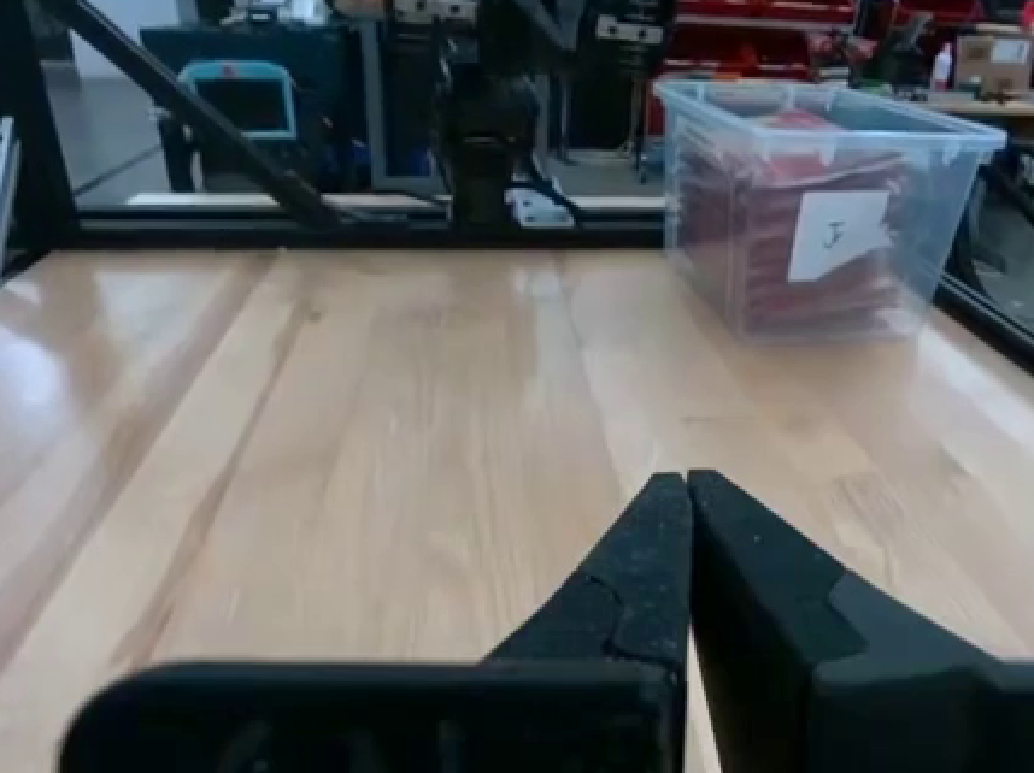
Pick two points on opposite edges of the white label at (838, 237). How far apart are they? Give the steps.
Real size ≈ 5.1 cm
Edges: (837, 192), (840, 267)
Apparent size = √((840 - 837)² + (267 - 192)²) = 75 px
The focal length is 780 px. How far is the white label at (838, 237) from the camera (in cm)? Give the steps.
Depth = focal length × real size / apparent size = 780 × 5.1 / 75 = 53.0 cm
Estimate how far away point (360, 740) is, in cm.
3.6
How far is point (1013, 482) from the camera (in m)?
0.40
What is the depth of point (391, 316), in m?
0.56
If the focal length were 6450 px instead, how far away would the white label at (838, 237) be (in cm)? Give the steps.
Depth = focal length × real size / apparent size = 6450 × 5.1 / 75 = 438.6 cm
